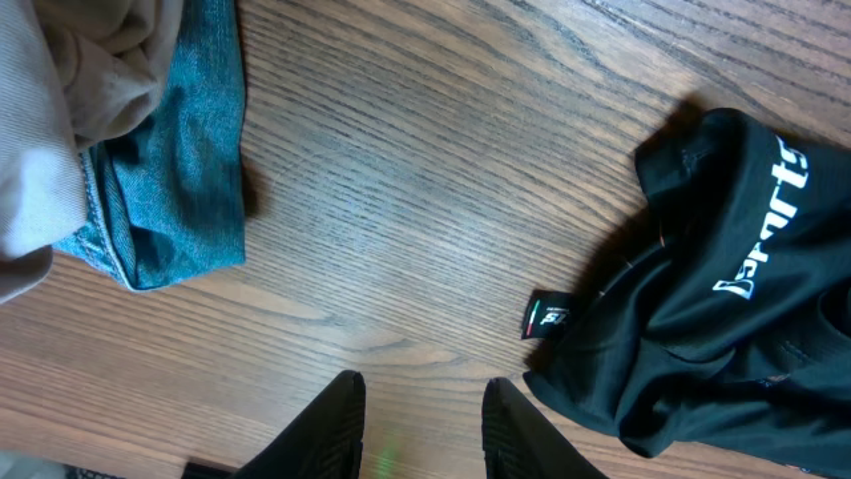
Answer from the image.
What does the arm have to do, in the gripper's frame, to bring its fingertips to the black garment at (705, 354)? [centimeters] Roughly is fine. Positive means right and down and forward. (11, 4, 5)
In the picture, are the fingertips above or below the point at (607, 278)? Below
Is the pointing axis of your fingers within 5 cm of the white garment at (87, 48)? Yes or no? No
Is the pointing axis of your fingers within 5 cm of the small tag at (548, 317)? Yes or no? No
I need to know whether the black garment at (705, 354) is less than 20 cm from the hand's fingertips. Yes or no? Yes
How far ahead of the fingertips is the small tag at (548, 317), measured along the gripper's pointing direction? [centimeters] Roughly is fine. 9
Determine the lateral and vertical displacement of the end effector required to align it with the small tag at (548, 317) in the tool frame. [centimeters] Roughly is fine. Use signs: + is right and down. (6, 5)
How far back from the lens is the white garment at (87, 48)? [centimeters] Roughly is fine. 9
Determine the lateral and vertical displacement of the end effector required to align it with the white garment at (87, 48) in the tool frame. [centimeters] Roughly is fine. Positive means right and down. (-7, -7)
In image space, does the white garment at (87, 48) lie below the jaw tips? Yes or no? No
